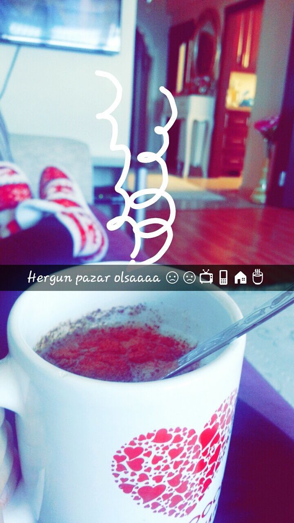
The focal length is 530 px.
**Question:** depth of the red and white slipper seen at (66, 214)
**Answer:** Depth: 104.2cm.

**Question:** Which sits further from the lens, the point at (146, 324) or the point at (136, 446)?
**Answer:** I think the point at (146, 324).

**Question:** Depth reading at the point at (188, 416)?
**Answer:** I'd estimate 59.1cm.

**Question:** is the point at (49, 353) further away than 110cm from cam
Reply YES or NO.
**Answer:** NO

**Question:** I need the actual distance from the red and white slipper seen at (66, 214) to the point at (49, 353), not the on-screen one.
**Answer:** It's about 43.9cm.

**Question:** Next, the distance between the point at (136, 446) and the point at (146, 324).
**Answer:** Close to 16.8cm.

